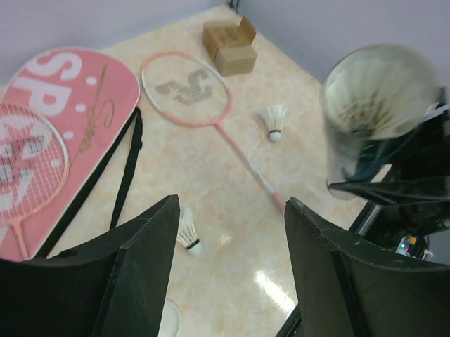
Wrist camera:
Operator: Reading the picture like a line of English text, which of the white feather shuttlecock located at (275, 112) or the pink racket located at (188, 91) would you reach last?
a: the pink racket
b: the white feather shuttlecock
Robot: b
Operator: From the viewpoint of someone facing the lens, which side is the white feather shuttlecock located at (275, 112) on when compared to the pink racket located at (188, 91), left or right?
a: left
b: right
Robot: a
